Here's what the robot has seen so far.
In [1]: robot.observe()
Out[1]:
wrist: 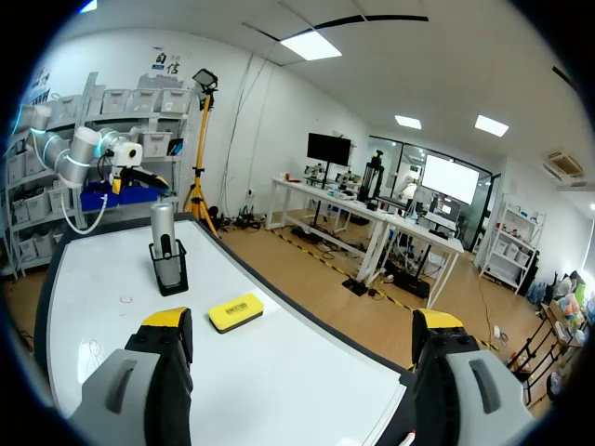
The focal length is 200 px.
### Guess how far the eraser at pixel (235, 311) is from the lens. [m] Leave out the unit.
0.33

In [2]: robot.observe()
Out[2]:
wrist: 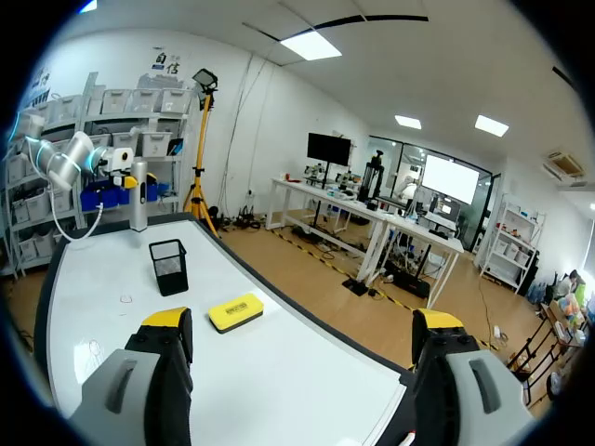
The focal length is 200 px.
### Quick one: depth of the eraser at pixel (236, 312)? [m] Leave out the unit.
0.33

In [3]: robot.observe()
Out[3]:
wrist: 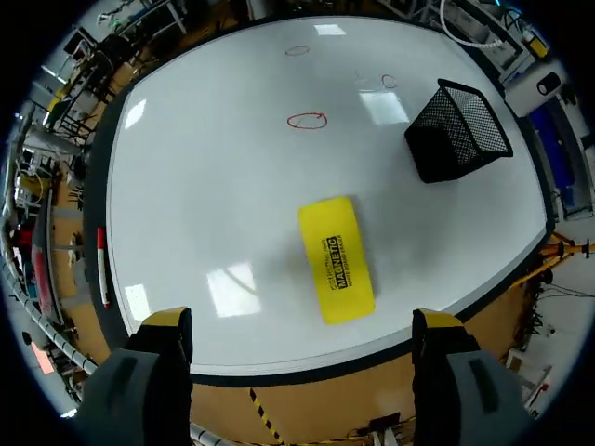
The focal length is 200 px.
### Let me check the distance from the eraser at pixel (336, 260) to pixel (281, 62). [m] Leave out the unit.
0.29

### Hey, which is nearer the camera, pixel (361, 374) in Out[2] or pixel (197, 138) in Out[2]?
pixel (361, 374) in Out[2]

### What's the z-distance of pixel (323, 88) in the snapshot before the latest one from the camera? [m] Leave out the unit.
3.24

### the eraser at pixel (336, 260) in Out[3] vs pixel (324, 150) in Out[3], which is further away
pixel (324, 150) in Out[3]

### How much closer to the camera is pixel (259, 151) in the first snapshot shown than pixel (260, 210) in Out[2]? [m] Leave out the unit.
0.47

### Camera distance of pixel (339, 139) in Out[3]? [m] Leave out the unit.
0.20

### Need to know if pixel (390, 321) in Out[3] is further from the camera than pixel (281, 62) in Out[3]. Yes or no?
No.

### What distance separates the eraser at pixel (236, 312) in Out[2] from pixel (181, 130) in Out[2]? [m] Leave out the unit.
2.21

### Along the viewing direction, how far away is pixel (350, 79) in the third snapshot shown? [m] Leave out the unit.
0.21

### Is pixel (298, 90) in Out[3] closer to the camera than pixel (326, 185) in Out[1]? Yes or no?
Yes.

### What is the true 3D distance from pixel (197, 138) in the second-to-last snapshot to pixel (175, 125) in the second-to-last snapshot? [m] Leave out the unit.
0.41

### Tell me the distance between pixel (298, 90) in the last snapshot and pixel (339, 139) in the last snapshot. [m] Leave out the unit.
0.09

